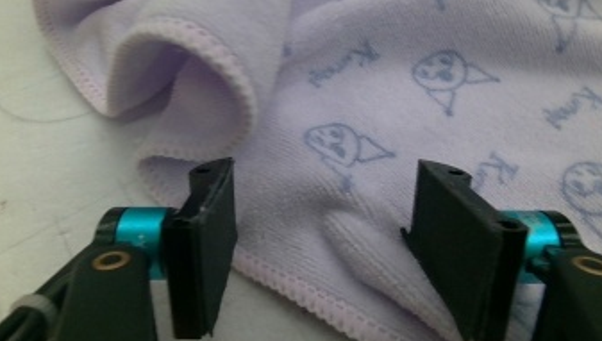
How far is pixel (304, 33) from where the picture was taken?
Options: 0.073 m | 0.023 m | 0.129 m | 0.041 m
0.129 m
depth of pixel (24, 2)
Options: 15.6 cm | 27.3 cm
15.6 cm
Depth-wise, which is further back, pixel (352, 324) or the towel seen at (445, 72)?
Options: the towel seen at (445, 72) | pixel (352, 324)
the towel seen at (445, 72)
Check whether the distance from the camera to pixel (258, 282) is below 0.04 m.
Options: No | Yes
No
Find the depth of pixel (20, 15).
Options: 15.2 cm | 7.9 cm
15.2 cm
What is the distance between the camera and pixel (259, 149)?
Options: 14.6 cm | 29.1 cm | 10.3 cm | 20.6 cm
10.3 cm
